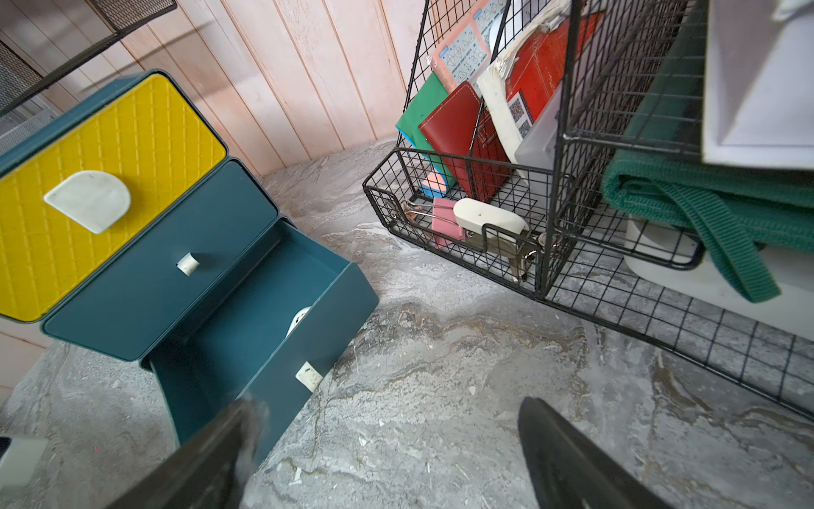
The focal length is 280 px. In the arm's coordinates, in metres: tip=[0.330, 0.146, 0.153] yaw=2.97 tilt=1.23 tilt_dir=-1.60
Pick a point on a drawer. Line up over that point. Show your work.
Drawer: pixel (120, 313)
Going straight down, the gripper lands at: (470, 471)
Offset right in the image ≈ -0.249 m
Offset up in the image ≈ 0.096 m
Image right, in the arm's axes = (cos(yaw), sin(yaw)) = (cos(2.97), sin(2.97)) = (-0.985, 0.171)
Image up, in the arm's axes = (-sin(yaw), cos(yaw)) = (-0.171, -0.985)
Move = offset right * image right + offset up * image up = -0.249 * (-0.985, 0.171) + 0.096 * (-0.171, -0.985) = (0.229, -0.137) m
New position = tip + move = (0.330, 0.146) + (0.229, -0.137) = (0.559, 0.009) m
Length of the move = sqrt(0.229^2 + (-0.137)^2) = 0.267 m
Lined up to begin with (within 0.02 m)? 0.267 >= 0.02, so no
